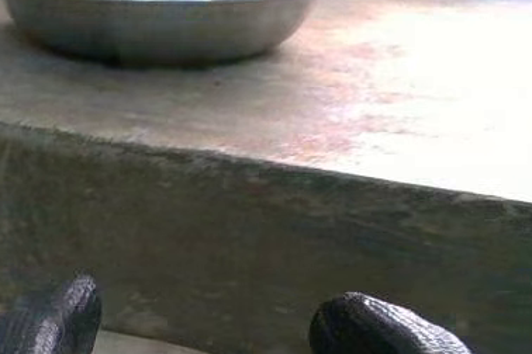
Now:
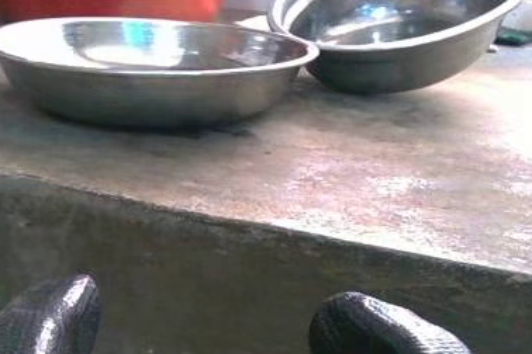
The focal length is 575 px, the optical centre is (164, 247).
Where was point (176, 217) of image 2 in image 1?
[115, 149]
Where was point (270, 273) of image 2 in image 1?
[216, 204]
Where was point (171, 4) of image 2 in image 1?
out of view
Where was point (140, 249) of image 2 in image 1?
[80, 185]
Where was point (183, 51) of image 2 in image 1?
out of view
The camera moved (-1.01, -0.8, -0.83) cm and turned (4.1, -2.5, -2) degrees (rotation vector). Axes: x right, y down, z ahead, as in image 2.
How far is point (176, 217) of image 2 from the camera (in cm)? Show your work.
In image 1: (115, 149)
Lens distortion: small
Without the rotation = (115, 149) rotated by (-4.1, 2.5, 2) degrees = (143, 190)
Disparity in x = 143 − 176 = -33 px
Pixels from centre = 143 − 164 = -21 px
Depth = (focal length × move right − pixels from centre × move ahead) ÷ disparity = (575 × (-1.01) − (-21) × (-0.83)) ÷ (-33) = (-580.75 − 17.43) ÷ (-33) = -598.18 ÷ (-33) = 18.1 cm
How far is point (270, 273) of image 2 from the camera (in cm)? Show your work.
In image 1: (216, 204)
Lens distortion: small
Without the rotation = (216, 204) rotated by (-4.1, 2.5, 2) degrees = (242, 247)
Disparity in x = 242 − 270 = -28 px
Pixels from centre = 242 − 164 = 78 px
Depth = (focal length × move right − pixels from centre × move ahead) ÷ disparity = (575 × (-1.01) − 78 × (-0.83)) ÷ (-28) = (-580.75 − (-64.74)) ÷ (-28) = -516.01 ÷ (-28) = 18.4 cm
